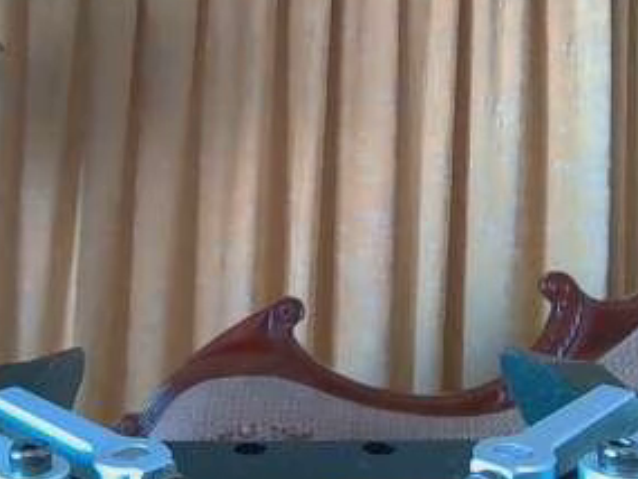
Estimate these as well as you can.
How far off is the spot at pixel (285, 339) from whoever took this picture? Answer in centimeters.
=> 187 centimetres
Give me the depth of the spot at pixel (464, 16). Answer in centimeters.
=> 238 centimetres
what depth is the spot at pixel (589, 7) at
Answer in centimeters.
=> 235 centimetres
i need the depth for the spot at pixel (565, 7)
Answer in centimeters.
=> 236 centimetres
